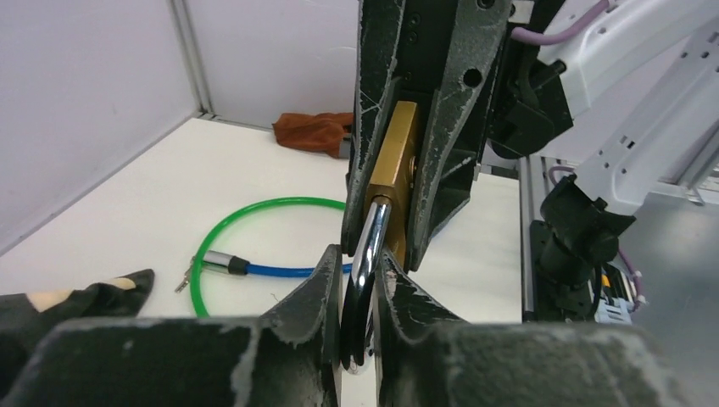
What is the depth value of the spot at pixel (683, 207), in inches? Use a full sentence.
From where the picture was taken, the spot at pixel (683, 207) is about 24.8 inches away.
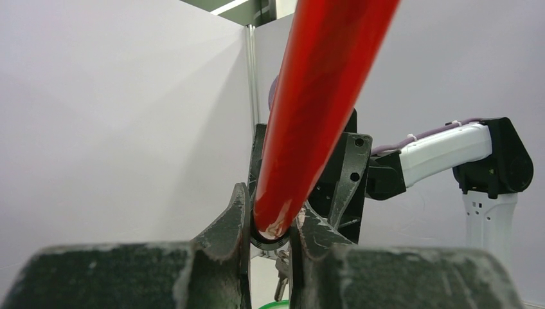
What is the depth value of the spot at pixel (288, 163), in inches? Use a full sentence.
From where the picture was taken, the spot at pixel (288, 163) is about 3.0 inches away.
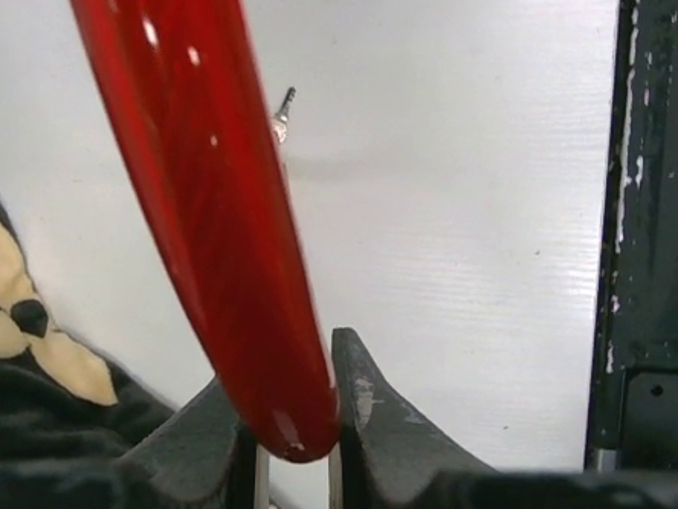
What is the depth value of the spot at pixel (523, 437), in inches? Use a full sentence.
From where the picture was taken, the spot at pixel (523, 437) is about 15.7 inches away.
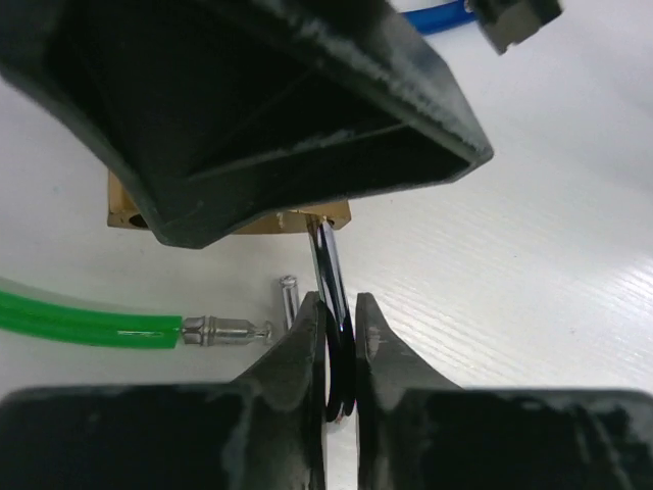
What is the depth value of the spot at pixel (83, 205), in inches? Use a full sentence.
From where the picture was taken, the spot at pixel (83, 205) is about 6.8 inches away.
